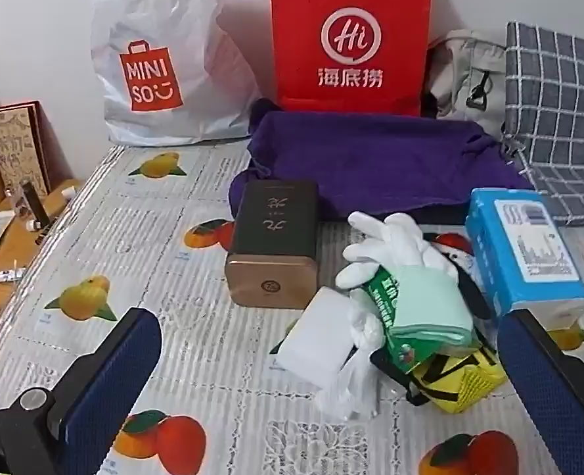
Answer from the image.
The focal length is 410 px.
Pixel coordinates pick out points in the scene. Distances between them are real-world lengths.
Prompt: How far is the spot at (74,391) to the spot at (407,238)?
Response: 0.295 m

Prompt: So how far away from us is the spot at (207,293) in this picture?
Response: 0.398 m

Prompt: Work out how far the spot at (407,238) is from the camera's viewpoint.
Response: 0.329 m

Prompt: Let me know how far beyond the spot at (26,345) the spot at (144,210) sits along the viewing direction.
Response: 0.153 m

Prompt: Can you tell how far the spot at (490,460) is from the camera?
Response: 0.255 m

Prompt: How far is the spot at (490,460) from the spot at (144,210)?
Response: 0.463 m

